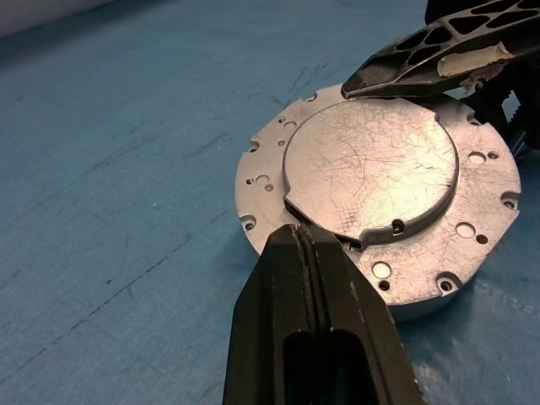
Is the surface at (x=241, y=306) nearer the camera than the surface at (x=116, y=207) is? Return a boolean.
true
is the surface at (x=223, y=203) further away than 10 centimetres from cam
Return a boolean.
true
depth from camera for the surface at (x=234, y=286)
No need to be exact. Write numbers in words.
thirteen centimetres
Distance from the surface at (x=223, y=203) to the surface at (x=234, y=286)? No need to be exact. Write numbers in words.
five centimetres
